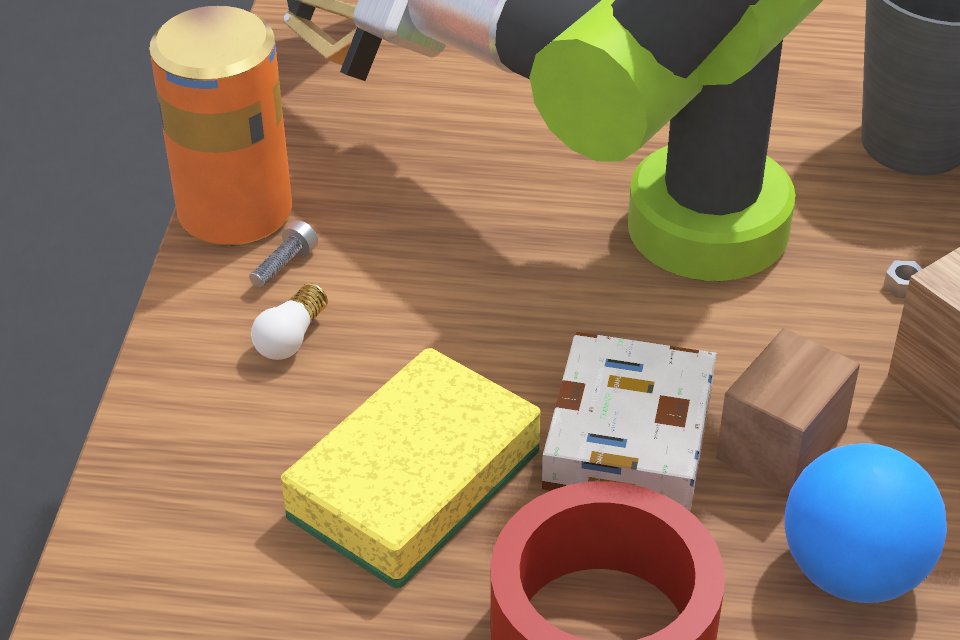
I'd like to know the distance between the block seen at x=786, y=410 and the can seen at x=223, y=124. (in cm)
The distance is about 33.1 cm.

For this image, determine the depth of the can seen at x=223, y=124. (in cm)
89.8 cm from the camera.

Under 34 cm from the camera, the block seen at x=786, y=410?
No

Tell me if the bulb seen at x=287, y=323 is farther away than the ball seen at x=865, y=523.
Yes

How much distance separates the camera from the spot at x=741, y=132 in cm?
It's 88.8 cm away.

